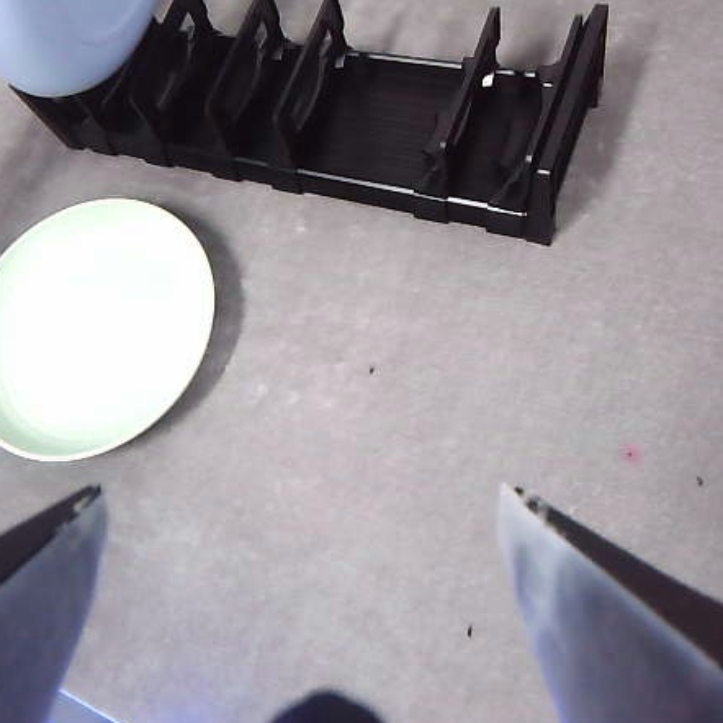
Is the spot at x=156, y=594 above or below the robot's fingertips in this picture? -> below
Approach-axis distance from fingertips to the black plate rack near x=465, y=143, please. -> ~40.8cm
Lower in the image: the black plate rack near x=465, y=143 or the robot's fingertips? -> the robot's fingertips
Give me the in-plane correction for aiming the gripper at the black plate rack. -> 10.2cm right, then 3.0cm up
